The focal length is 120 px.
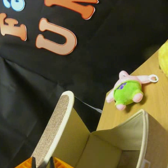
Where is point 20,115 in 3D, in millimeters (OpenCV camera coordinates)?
(-475, 270, 825)

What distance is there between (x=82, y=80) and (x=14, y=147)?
814 mm

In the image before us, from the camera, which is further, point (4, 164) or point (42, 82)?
point (42, 82)

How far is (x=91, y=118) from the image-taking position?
1.104m

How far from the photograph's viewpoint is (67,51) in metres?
0.929

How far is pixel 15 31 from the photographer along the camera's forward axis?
91.6 centimetres

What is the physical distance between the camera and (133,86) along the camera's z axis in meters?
0.485

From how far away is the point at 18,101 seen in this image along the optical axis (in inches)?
35.41

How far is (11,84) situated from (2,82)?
94mm

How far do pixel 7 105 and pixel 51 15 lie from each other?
0.859 meters

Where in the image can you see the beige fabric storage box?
(146,155)

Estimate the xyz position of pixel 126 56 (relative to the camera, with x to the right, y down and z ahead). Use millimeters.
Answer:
(287, -212, 771)

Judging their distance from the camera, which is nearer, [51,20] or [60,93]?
[51,20]

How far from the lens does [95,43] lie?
79.5cm

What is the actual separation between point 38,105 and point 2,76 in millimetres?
525

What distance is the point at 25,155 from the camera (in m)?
0.638

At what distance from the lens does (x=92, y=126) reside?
1.060 metres

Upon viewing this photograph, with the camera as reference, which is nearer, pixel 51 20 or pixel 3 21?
pixel 51 20
